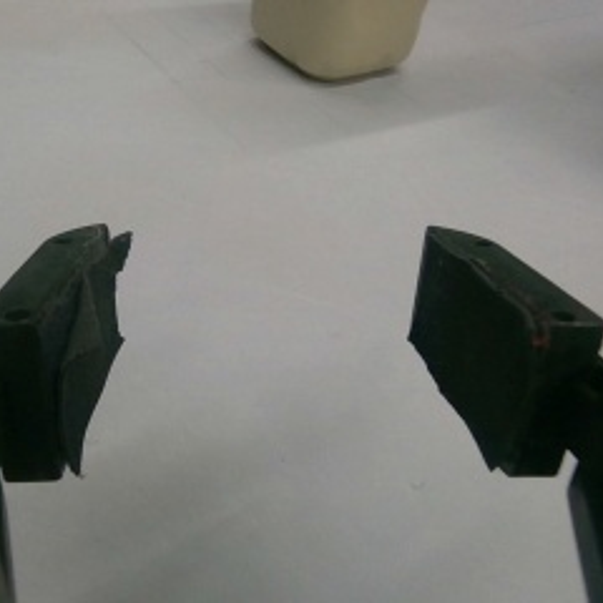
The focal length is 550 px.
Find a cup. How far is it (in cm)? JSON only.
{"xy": [340, 31], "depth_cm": 28.5}
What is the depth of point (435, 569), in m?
0.14
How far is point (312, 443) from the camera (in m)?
0.16
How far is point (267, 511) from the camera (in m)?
0.14
